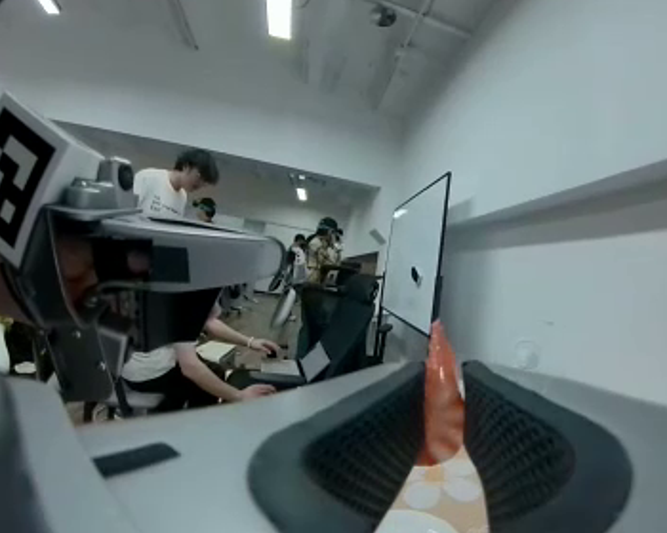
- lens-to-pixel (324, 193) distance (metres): 6.0
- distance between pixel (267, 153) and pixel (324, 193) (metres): 2.8
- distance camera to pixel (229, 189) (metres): 6.0
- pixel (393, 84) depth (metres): 2.6
